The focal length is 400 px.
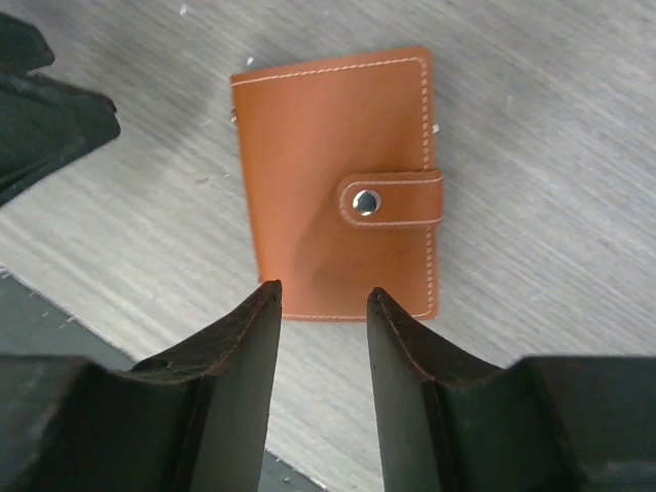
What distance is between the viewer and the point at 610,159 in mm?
150

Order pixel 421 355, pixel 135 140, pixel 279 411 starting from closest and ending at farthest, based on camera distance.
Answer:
pixel 421 355 < pixel 135 140 < pixel 279 411

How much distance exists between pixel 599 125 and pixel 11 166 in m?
0.193

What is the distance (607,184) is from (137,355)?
243mm

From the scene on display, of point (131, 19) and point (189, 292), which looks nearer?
point (131, 19)

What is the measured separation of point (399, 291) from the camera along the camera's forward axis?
16.4 centimetres

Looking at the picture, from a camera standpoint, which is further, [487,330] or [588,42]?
[487,330]

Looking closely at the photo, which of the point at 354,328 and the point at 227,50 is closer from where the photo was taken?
the point at 227,50

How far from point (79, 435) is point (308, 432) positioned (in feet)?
0.660

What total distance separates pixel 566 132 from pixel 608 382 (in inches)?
5.70

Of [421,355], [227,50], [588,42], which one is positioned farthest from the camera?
[227,50]

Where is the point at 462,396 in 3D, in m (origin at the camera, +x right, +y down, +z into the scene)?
(0.015, 0.017, 0.046)

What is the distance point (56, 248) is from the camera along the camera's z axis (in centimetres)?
21.5

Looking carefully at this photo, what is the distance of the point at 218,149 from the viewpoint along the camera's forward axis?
0.180 metres

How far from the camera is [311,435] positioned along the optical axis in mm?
219

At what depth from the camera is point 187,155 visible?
18.4 centimetres

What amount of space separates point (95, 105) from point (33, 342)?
189 millimetres

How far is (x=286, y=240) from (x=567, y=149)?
0.115 metres

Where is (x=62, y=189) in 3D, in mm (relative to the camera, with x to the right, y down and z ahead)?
(-135, -29, 203)

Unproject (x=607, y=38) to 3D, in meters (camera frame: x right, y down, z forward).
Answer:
(0.097, -0.072, 0.139)

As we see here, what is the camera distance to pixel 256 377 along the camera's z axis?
100 millimetres

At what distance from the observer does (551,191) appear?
0.516ft

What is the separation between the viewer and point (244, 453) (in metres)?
0.087
